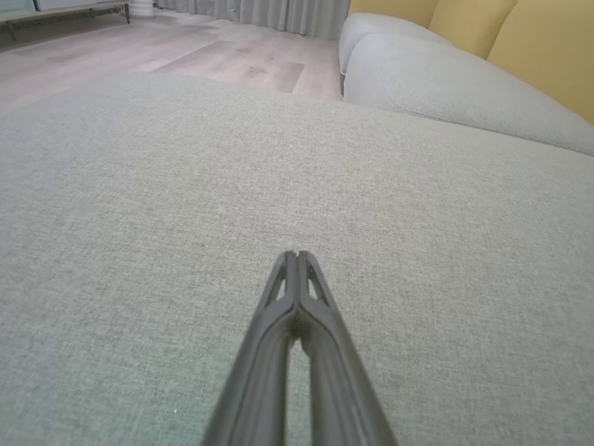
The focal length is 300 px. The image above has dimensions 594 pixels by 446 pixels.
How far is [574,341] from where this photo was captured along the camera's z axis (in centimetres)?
15.6

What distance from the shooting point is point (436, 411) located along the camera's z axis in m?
0.13

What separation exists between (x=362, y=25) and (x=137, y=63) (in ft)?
4.05

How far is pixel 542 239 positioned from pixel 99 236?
0.946 feet

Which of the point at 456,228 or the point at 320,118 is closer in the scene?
the point at 456,228

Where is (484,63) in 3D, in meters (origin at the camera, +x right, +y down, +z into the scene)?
(0.646, -0.551, 1.052)

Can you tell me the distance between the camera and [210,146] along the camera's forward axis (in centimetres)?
24.9

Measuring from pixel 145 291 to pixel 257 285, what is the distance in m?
0.06

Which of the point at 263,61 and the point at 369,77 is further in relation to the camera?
the point at 263,61

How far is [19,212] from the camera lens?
17.2 centimetres

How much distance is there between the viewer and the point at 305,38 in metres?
3.04

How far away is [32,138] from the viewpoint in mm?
236

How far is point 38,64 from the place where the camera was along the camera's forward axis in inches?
55.54

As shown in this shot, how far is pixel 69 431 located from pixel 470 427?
0.16 metres

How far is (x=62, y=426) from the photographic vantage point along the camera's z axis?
0.11m

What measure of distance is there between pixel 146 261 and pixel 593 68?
118.0cm

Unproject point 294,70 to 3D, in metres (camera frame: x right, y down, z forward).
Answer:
(-0.019, -0.993, 2.008)

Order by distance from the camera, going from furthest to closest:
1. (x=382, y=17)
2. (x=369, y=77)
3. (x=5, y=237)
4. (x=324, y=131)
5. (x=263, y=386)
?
(x=382, y=17) > (x=369, y=77) > (x=324, y=131) > (x=5, y=237) > (x=263, y=386)

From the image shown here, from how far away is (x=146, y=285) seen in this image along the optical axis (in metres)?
0.15

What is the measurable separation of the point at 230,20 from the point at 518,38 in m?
2.89

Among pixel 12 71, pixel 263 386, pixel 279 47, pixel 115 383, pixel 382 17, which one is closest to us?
pixel 263 386

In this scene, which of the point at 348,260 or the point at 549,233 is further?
the point at 549,233

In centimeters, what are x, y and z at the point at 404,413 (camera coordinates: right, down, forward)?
(4.6, 8.1, 12.5)
